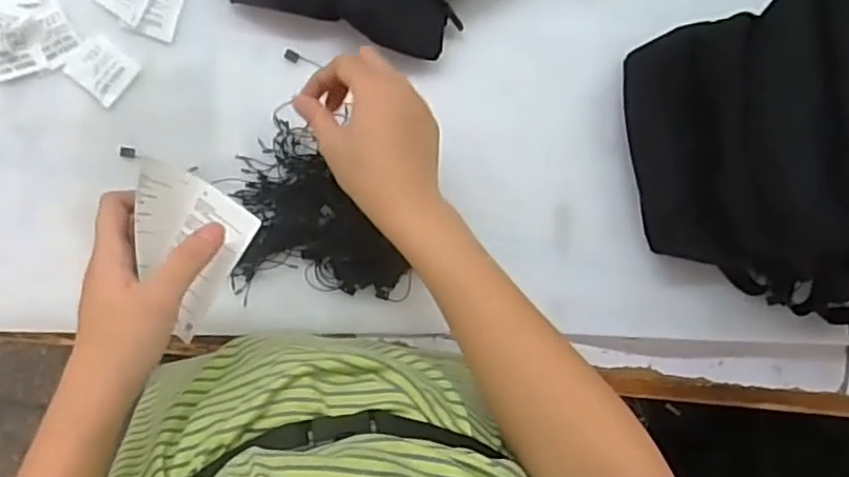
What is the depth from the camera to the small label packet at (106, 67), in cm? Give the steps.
Opposite edges: (73, 48), (125, 92)
Real size across the view ≈ 5.1 cm
Apparent size = √((125 − 73)² + (92 − 48)²) = 68 px
Focal length ≈ 690 px
Depth = focal length × real size ÷ apparent size = 690 × 5.1 ÷ 68 = 51.7 cm
